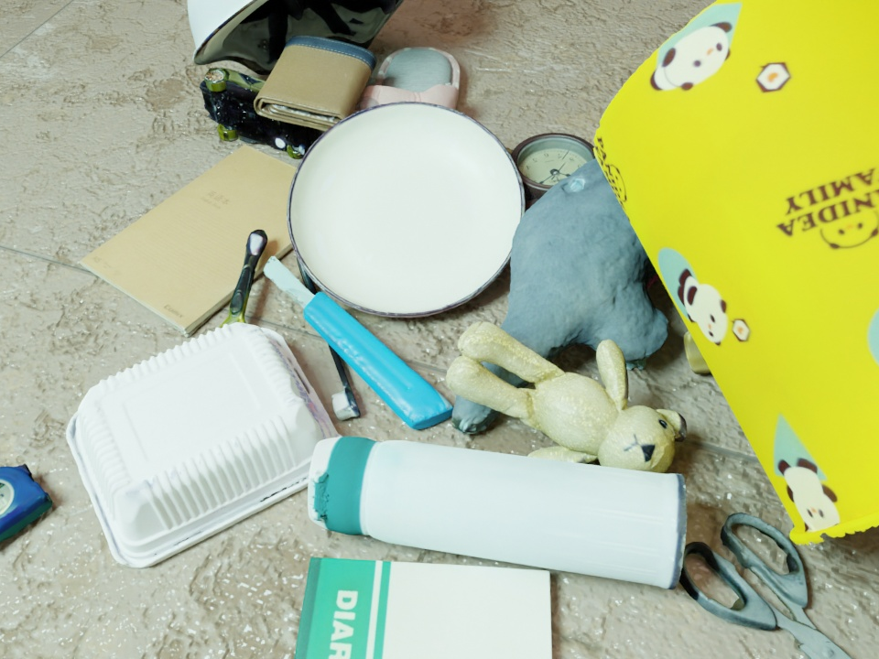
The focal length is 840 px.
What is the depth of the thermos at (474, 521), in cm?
51.8
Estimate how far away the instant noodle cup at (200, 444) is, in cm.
58.0
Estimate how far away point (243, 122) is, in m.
0.813
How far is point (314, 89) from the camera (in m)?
0.759
